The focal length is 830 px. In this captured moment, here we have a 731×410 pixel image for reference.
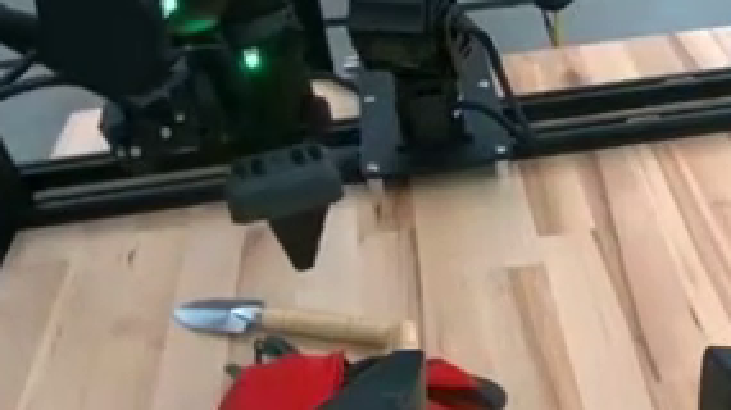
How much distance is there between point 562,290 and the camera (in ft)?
1.90

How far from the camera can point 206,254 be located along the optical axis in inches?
26.74

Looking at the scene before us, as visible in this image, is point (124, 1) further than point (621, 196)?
No

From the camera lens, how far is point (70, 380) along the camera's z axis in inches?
23.60

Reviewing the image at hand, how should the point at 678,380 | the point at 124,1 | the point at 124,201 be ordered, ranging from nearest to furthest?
the point at 124,1 < the point at 678,380 < the point at 124,201

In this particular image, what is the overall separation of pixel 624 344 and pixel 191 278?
332 mm

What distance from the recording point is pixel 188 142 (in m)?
0.45

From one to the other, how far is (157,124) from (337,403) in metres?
0.37

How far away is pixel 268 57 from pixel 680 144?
40.7 cm

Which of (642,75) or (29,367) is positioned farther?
(642,75)

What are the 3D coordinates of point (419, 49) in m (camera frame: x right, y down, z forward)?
(0.043, -0.117, 0.635)

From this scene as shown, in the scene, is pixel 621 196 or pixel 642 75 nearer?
pixel 621 196

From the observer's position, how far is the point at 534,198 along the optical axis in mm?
665

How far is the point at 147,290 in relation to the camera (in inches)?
25.91

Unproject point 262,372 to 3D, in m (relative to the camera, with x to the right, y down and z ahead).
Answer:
(-0.055, 0.094, 0.472)

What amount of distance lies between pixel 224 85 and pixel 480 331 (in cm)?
24.4

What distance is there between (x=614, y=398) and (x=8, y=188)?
0.51m

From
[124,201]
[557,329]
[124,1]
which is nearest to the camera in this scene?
[124,1]

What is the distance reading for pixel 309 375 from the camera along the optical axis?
46.6 centimetres

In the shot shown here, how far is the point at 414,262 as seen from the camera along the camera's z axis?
2.072ft

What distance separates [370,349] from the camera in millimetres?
573

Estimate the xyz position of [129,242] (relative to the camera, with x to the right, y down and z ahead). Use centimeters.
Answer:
(-18.8, 3.1, 71.1)

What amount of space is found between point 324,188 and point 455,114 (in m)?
0.32
